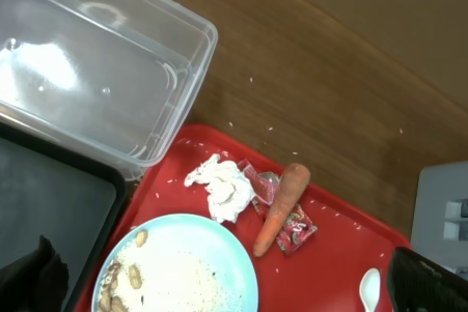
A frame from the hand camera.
quick one: does the red tray @ (x=310, y=279) move right or left to get to the plate @ (x=186, y=231)?
Answer:
left
On screen, is the plate @ (x=186, y=231) positioned down or up compared with the red tray @ (x=310, y=279)?
Answer:
up
